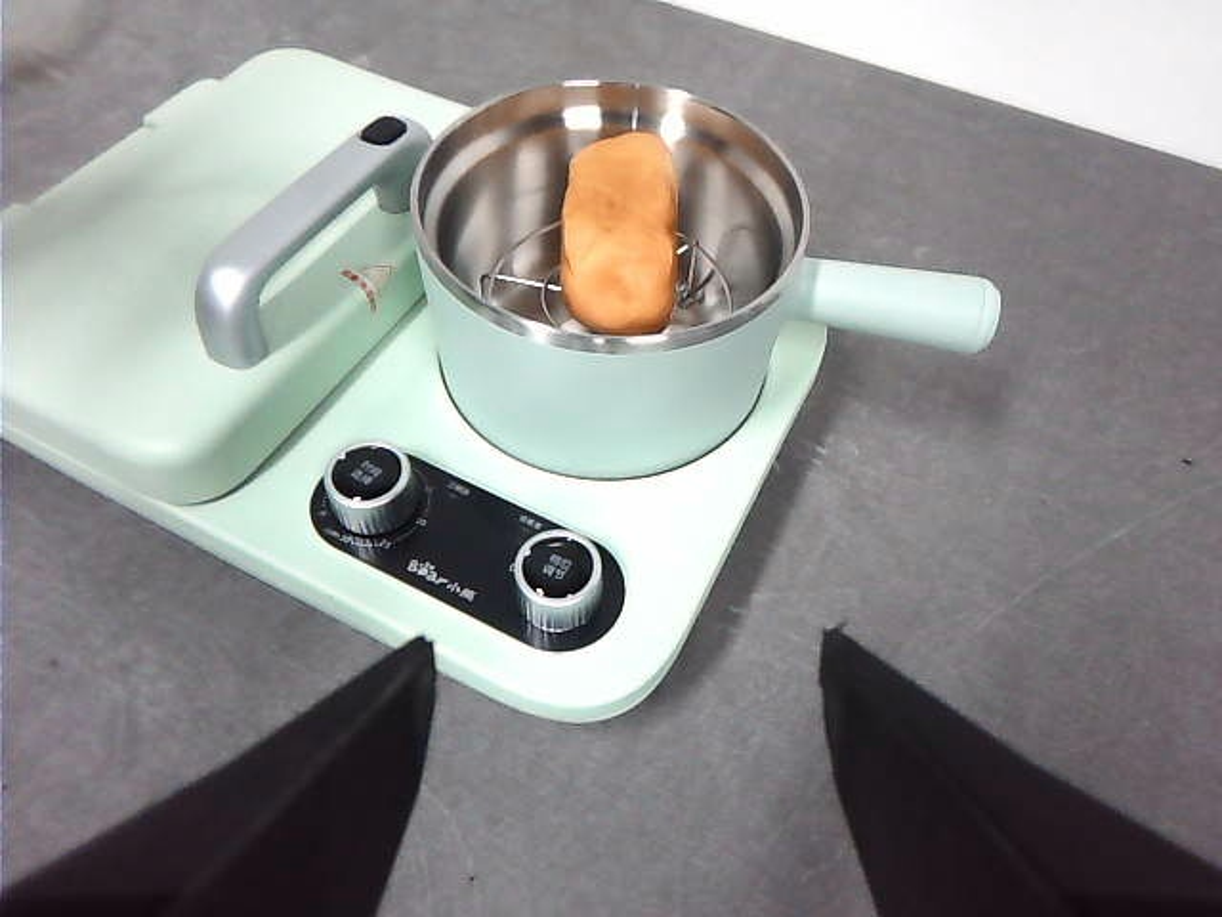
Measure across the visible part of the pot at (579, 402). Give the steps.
Actual size ~ 17.0 cm
Opposite edges: (544, 466), (668, 89)
Apparent size = sqrt((668 - 544)**2 + (466 - 89)**2) = 397 px
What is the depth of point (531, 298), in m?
0.386
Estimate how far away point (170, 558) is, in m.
0.394
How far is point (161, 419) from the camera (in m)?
0.332
